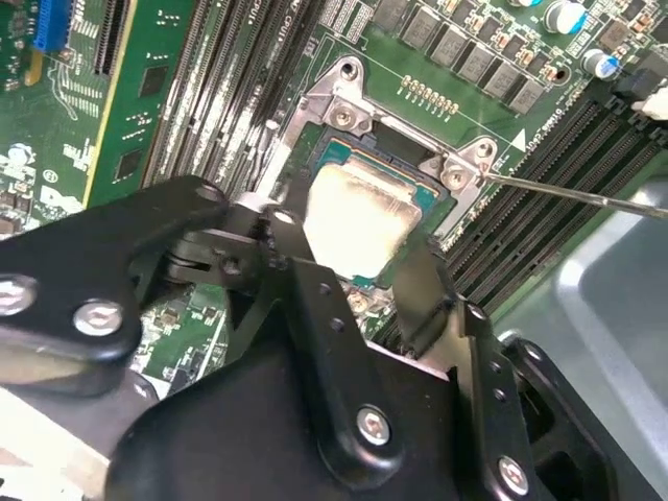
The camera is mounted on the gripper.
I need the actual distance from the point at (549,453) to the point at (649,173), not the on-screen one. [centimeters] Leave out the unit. 12
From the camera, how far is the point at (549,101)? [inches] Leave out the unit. 5
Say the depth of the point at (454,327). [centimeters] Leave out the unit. 11
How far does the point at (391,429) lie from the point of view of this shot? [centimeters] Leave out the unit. 6
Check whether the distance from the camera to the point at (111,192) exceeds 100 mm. Yep.
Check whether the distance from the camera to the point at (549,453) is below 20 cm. Yep.
